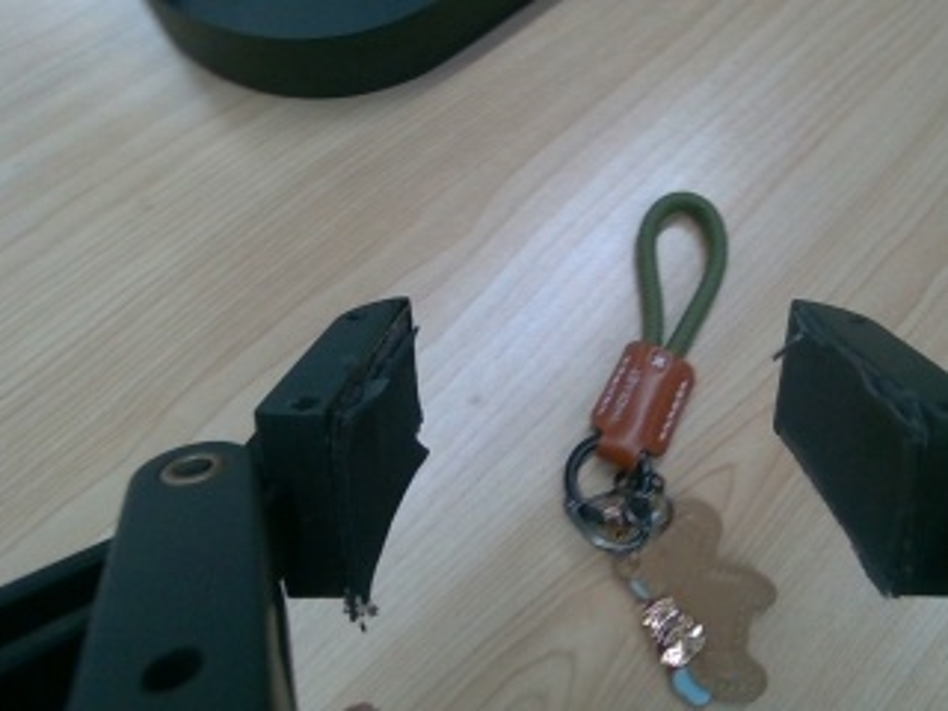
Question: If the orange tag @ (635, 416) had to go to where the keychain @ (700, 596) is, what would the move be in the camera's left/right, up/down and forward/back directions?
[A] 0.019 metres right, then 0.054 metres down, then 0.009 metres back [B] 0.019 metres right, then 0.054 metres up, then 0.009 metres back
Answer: A

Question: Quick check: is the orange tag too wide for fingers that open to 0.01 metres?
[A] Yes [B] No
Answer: A

